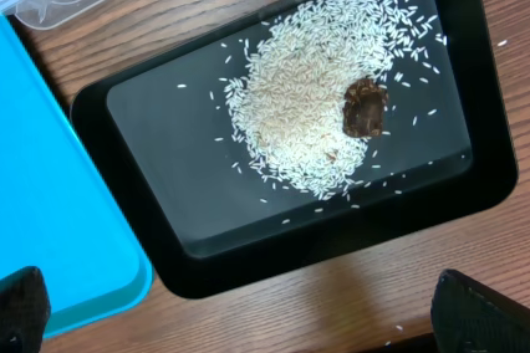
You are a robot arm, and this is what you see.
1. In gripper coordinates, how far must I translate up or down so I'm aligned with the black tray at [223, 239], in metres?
0.150 down
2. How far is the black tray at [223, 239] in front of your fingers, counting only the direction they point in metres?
0.211
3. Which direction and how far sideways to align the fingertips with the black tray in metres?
0.014 to the left
